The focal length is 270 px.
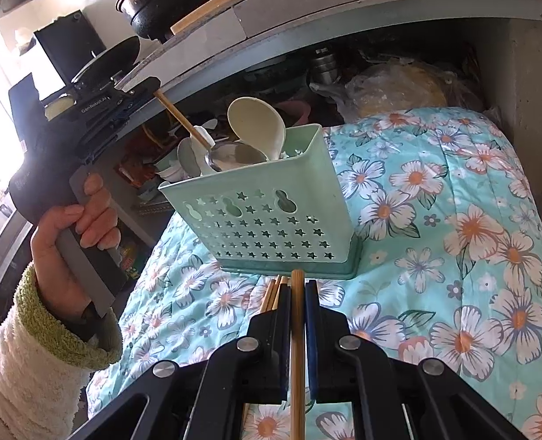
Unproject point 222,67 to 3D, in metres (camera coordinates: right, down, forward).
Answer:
(-0.088, -0.259, 0.407)

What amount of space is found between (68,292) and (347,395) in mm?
226

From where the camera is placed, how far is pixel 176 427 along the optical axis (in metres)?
0.055

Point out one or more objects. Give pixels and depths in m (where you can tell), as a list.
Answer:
- white ladle (257,124): 0.238 m
- chopstick (178,118)
- floral cloth (453,243): 0.215 m
- mint green utensil basket (281,217): 0.239 m

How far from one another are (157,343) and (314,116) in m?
0.659

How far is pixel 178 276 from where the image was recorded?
39.3cm

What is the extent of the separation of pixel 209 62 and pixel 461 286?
449 millimetres

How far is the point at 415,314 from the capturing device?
0.655ft

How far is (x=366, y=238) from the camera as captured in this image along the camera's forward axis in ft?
0.923

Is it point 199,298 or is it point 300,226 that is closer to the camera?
point 300,226

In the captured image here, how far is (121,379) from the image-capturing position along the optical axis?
0.304 metres

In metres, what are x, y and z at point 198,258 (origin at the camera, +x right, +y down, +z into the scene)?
(-0.109, 0.057, 0.393)

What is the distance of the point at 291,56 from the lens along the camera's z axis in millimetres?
751

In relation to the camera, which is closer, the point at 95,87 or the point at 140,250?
the point at 95,87

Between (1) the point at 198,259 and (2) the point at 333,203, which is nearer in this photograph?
(2) the point at 333,203

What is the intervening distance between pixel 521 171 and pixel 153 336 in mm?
545

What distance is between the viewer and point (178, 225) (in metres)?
0.493

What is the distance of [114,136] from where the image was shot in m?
0.242
